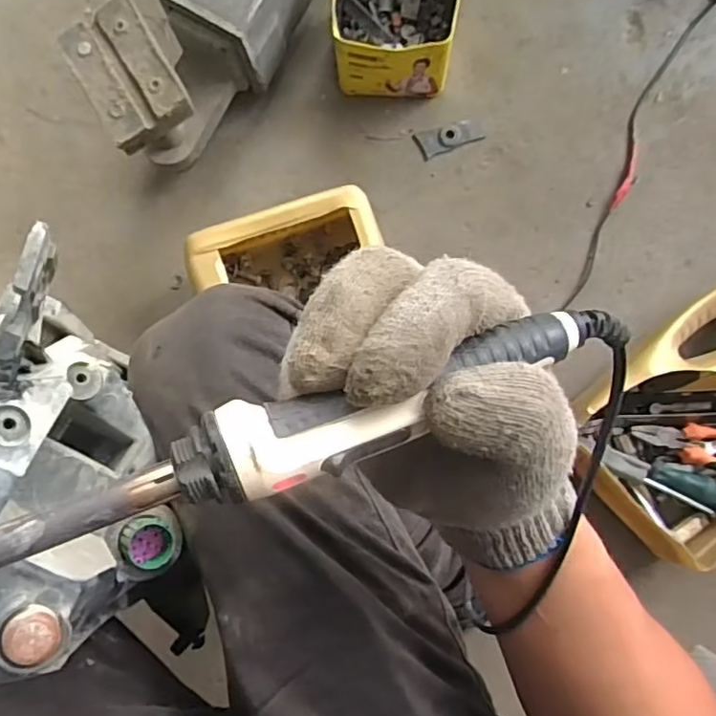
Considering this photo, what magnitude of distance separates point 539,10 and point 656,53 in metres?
0.148

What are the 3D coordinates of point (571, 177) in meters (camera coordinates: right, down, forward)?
(0.255, -0.209, 0.773)

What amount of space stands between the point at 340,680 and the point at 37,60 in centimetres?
82.0

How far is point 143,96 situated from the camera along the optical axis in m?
0.603

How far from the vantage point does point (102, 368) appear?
0.309 meters

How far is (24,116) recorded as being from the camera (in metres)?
0.796

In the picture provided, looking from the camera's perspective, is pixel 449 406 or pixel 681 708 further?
pixel 681 708

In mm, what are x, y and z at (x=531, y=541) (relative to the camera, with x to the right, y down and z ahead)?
(72, 78, 250)

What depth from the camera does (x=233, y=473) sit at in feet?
0.573

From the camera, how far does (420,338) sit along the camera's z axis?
17.9cm

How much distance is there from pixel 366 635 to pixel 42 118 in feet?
2.507

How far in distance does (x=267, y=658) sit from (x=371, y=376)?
20.3 centimetres

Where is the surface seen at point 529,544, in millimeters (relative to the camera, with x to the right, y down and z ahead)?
(71, 80, 251)

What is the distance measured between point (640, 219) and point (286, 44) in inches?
18.39

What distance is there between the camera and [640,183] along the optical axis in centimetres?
75.3

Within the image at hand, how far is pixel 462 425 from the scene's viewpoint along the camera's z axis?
0.592 ft

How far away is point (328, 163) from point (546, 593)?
632 millimetres

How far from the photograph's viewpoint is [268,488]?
0.178m

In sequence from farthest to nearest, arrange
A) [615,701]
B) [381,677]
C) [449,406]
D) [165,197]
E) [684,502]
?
[165,197]
[684,502]
[381,677]
[615,701]
[449,406]

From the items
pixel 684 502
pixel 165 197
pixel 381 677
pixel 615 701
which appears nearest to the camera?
pixel 615 701

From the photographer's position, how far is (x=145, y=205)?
766 millimetres

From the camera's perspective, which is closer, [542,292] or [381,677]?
[381,677]

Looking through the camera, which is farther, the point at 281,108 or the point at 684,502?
the point at 281,108
